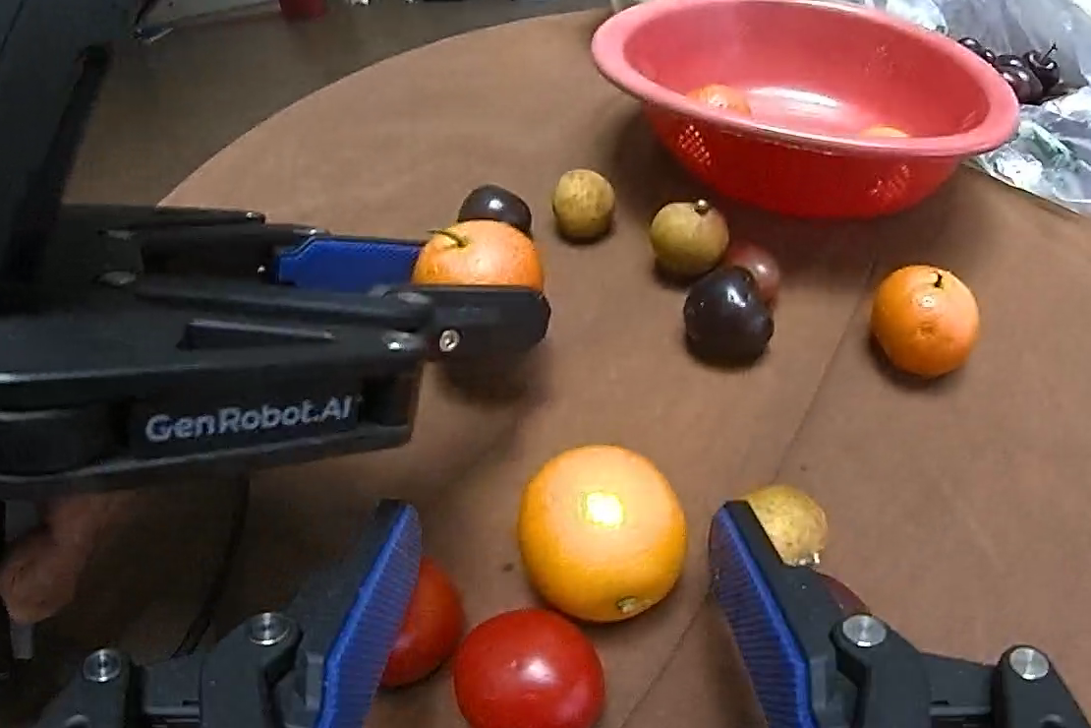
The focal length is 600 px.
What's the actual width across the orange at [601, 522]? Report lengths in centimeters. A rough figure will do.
Just about 4cm.
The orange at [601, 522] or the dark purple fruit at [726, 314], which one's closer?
The orange, I think.
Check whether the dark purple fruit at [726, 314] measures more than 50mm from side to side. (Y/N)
N.
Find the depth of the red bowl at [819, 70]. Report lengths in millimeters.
The depth is 291mm.
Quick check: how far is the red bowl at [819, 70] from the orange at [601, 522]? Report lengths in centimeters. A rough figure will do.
About 29cm, straight-line.
